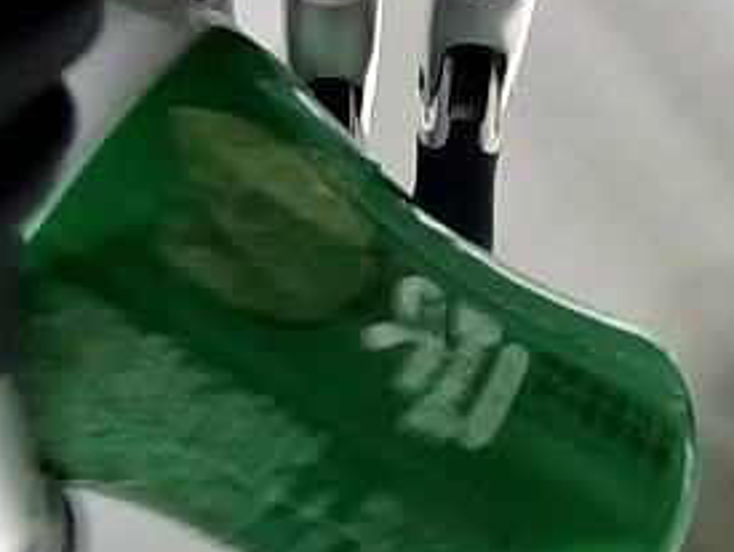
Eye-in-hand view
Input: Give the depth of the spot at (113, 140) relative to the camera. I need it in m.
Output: The camera is 0.074 metres from the spot at (113, 140).
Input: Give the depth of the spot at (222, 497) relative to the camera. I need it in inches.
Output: It's about 3.2 inches away.
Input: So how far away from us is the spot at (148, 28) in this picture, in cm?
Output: Close to 7.9 centimetres.
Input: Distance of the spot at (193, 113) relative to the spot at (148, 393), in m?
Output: About 0.026 metres.
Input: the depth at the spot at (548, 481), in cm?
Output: It's roughly 8.2 centimetres from the lens.
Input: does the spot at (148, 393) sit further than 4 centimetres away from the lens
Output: Yes
